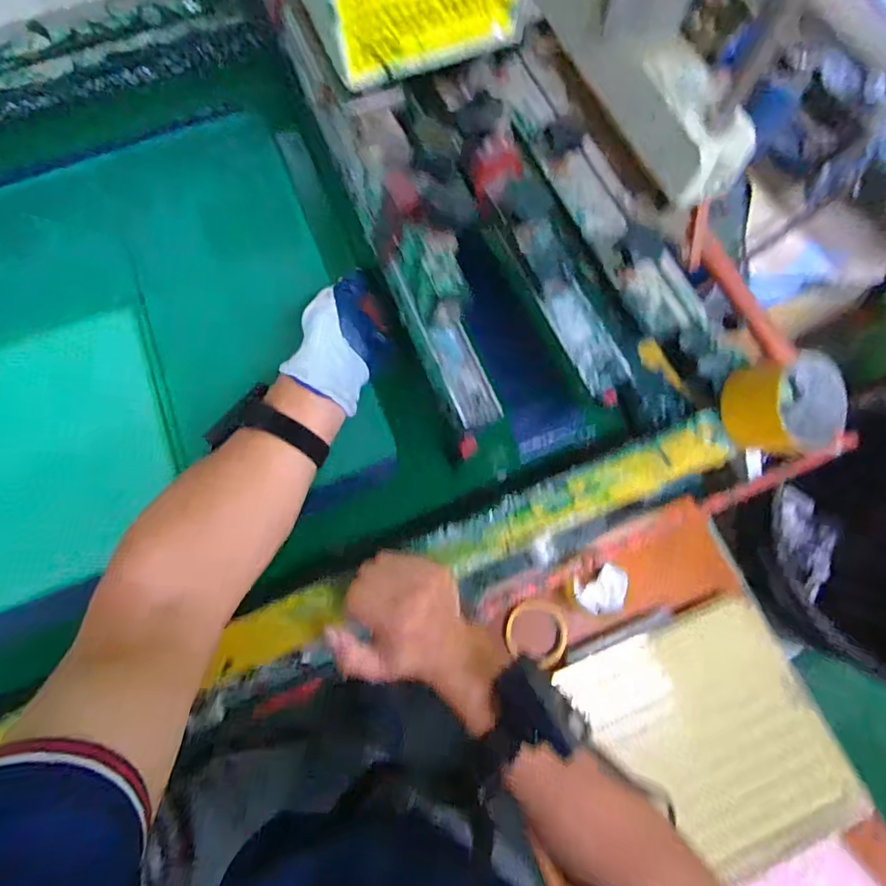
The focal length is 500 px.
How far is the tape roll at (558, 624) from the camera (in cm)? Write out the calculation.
Endpoints: (542, 598), (542, 668)
Physical size ≈ 11.0 cm
Apparent size = 668 - 598 = 70 px
Distance from the camera = focal length · physical size / apparent size = 500 · 11.0 / 70 = 78.6 cm
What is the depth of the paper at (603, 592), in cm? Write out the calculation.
Endpoints: (572, 589), (628, 589)
Physical size ≈ 8.6 cm
Apparent size = 628 - 572 = 56 px
Distance from the camera = focal length · physical size / apparent size = 500 · 8.6 / 56 = 76.8 cm
